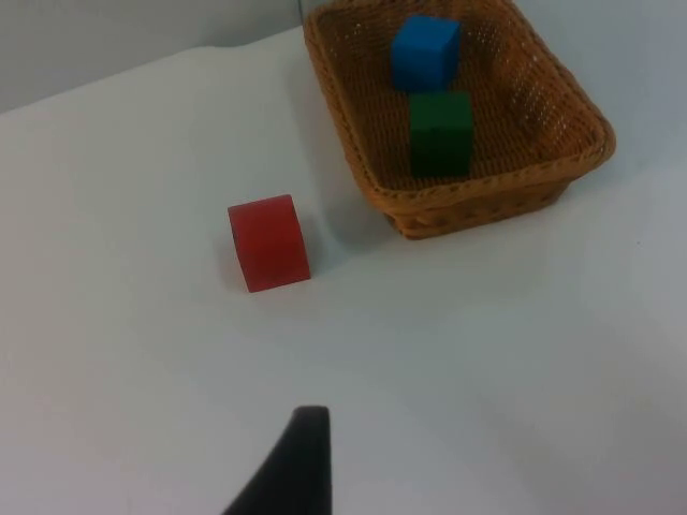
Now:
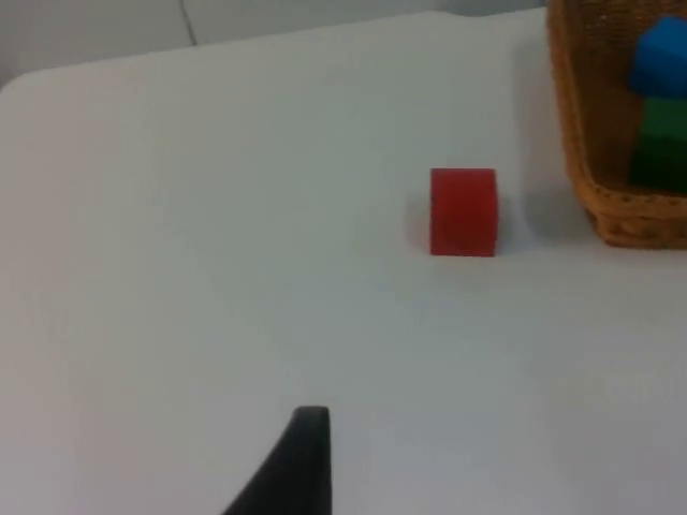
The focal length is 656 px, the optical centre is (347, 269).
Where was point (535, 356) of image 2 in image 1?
[371, 365]
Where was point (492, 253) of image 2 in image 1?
[308, 276]
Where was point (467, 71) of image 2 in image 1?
[243, 100]
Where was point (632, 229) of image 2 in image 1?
[426, 221]
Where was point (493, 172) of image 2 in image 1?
[289, 197]
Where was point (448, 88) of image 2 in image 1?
[228, 121]
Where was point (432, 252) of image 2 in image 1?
[250, 291]
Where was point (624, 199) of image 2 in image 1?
[410, 196]
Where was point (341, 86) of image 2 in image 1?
[118, 140]
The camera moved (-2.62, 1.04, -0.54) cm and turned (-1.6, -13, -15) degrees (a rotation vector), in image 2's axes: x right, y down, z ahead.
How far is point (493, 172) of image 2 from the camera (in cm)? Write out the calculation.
Match in image 1: (289, 197)
Lens distortion: small
Without the rotation = (289, 197) rotated by (1.6, 13, 15) degrees = (460, 185)
Disparity in x = 460 - 493 = -33 px
Pixels from centre = 460 - 347 = 113 px
Depth = (focal length × move right - pixels from centre × move ahead) / disparity = (656 × (-2.62) - 113 × (-0.54)) / (-33) = (-1718.72 - (-61.02)) / (-33) = -1657.7 / (-33) = 50.2 cm
